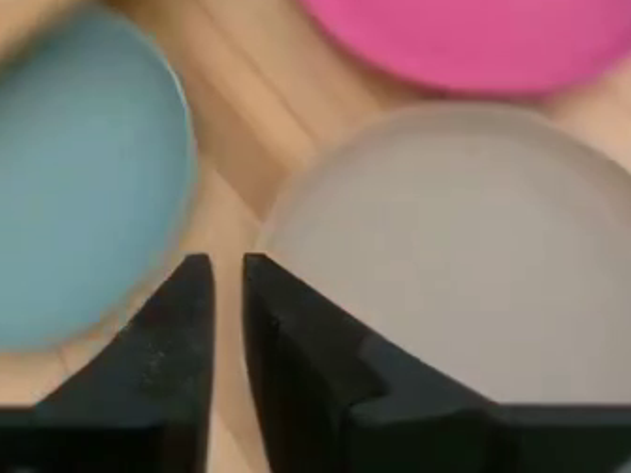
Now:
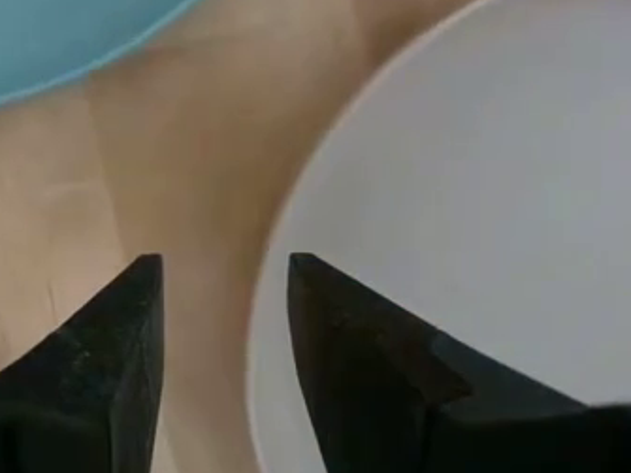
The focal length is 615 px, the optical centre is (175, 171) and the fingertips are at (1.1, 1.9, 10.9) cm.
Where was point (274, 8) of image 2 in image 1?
[211, 224]
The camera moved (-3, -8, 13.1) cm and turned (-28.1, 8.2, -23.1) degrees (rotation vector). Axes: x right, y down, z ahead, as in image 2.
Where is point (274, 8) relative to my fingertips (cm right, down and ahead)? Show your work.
In image 1: (211, 224)
Lens distortion: small
Without the rotation = (211, 224) rotated by (28.1, -8.2, 23.1) degrees = (162, -92)
Parallax in x = 162 - 274 = -112 px
Pixels from centre = 162 - 175 = -13 px
Depth = (focal length · move right - pixels from centre · move ahead) / parallax = (615 · (-3) - (-13) · 13.1) / (-112) = (-1845 - (-170.3)) / (-112) = -1674.7 / (-112) = 15.0 cm
Right of the camera = (x - centre x) · depth / focal length = (274 - 175) · 15.0 / 615 = 2.4 cm
Down from the camera = (y - centre y) · depth / focal length = (8 - 171) · 15.0 / 615 = -4.0 cm
From the fingertips = (right, down, depth) - fingertips = (2.4, -4.0, 15.0) - (1.1, 1.9, 10.9) = (1.3, -5.9, 4.1) cm
Is that point where the fingertips would close? no
